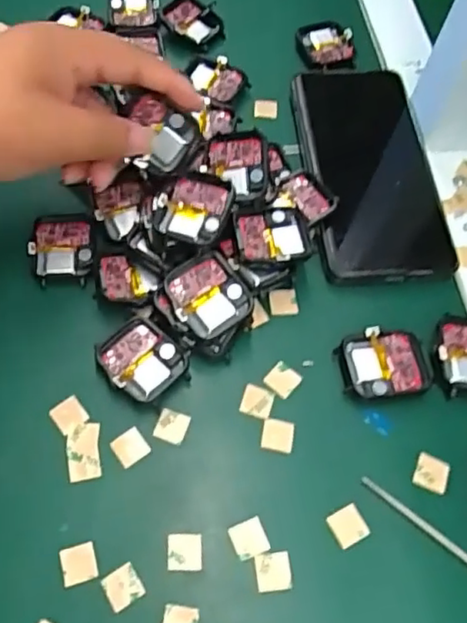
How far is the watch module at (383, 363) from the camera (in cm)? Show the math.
Edges: (338, 363), (427, 364)
Actual span ~ 4.8 cm
Span in the image = sqrt((427 - 338)**2 + (364 - 363)**2) = 89 px
Focal length ~ 620 px
Distance from the camera = focal length * actual span / span in the image = 620 * 4.8 / 89 = 33.4 cm
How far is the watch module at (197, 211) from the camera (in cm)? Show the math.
Edges: (151, 210), (232, 210)
Actual span ~ 4.4 cm
Span in the image = 232 - 151 = 81 px
Distance from the camera = focal length * actual span / span in the image = 620 * 4.4 / 81 = 33.7 cm
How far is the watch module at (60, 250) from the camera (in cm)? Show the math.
Edges: (60, 215), (60, 280)
Actual span ~ 3.8 cm
Span in the image = 280 - 215 = 65 px
Distance from the camera = focal length * actual span / span in the image = 620 * 3.8 / 65 = 36.2 cm
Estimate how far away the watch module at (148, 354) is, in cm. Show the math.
Edges: (115, 332), (168, 389)
Actual span ~ 4.2 cm
Span in the image = sqrt((168 - 115)**2 + (389 - 332)**2) = 78 px
Distance from the camera = focal length * actual span / span in the image = 620 * 4.2 / 78 = 33.4 cm
